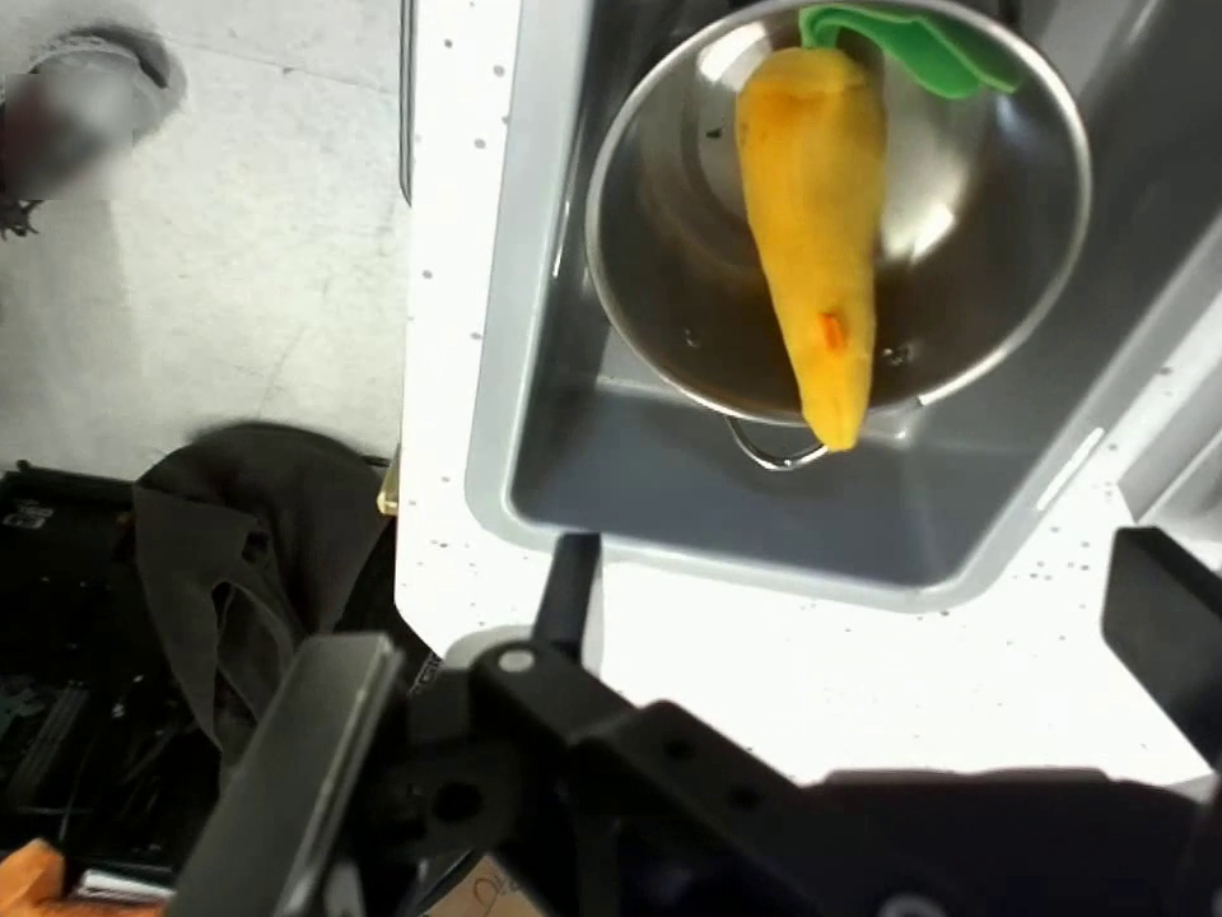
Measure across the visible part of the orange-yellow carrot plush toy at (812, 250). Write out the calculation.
True size ≈ 3.3 cm
Opposite edges: (756, 250), (877, 250)
Apparent size = 877 − 756 = 121 px
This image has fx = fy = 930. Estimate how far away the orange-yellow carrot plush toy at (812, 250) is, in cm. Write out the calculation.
Depth = focal length × true size / apparent size = 930 × 3.3 / 121 = 25.4 cm
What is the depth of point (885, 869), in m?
0.07
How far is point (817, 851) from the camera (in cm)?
7.6
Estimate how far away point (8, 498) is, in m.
1.08
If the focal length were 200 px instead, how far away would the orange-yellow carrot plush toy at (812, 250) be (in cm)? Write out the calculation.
Depth = focal length × true size / apparent size = 200 × 3.3 / 121 = 5.5 cm
